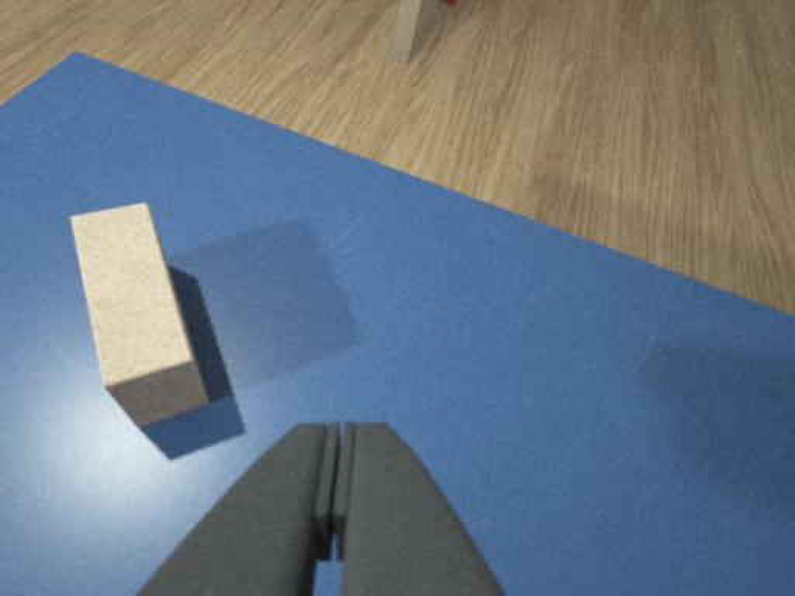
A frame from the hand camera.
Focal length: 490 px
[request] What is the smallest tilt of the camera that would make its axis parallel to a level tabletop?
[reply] ~56°
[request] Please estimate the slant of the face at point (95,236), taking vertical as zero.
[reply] ~90°
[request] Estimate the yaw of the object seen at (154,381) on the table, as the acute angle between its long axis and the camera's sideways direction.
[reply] ~64°
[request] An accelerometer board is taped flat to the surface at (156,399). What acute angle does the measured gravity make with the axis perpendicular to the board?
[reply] ~90°
